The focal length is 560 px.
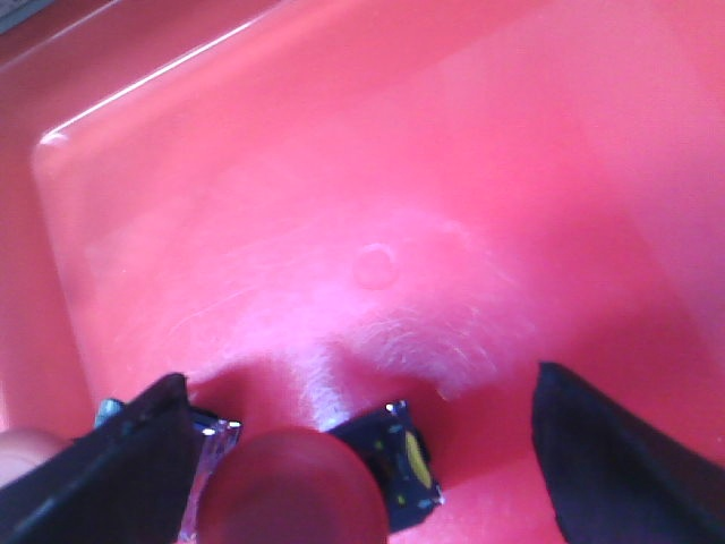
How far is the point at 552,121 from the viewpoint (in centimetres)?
18.5

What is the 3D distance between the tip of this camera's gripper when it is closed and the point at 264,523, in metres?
0.029

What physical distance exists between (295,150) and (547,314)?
0.105 meters

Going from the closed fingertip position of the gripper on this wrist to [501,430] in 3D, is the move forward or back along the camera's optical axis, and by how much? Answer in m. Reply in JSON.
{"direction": "forward", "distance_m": 0.055}

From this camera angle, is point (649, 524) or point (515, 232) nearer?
point (649, 524)

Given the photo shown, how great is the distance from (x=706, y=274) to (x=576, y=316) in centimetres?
3.9

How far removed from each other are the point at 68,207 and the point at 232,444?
0.379 ft

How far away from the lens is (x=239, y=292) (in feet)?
0.656

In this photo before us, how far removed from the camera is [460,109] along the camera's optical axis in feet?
0.633

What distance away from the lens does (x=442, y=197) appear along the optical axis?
18.9 cm

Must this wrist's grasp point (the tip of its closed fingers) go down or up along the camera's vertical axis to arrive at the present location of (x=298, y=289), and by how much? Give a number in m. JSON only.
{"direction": "up", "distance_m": 0.021}

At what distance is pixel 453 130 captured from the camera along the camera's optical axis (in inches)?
7.57

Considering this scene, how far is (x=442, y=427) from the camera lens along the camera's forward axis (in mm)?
176

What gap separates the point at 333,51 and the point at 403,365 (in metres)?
0.117

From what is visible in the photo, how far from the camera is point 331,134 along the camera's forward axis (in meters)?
0.203

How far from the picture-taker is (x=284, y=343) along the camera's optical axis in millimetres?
193

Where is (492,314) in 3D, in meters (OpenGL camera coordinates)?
(0.043, -0.018, -0.179)

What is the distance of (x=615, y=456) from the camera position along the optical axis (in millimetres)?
83

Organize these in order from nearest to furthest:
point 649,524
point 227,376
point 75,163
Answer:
point 649,524 → point 227,376 → point 75,163

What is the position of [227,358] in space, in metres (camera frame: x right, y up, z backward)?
(-0.046, -0.035, -0.196)

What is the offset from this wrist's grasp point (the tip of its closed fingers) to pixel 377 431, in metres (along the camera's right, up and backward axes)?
(0.002, -0.011, -0.022)

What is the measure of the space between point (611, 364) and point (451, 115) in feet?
0.313

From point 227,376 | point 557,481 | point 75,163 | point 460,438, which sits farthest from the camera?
point 75,163

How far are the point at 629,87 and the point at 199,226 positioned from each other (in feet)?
0.509

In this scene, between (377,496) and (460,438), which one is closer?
(377,496)

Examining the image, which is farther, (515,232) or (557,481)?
(515,232)

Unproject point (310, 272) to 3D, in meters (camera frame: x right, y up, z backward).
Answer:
(-0.017, -0.005, -0.195)
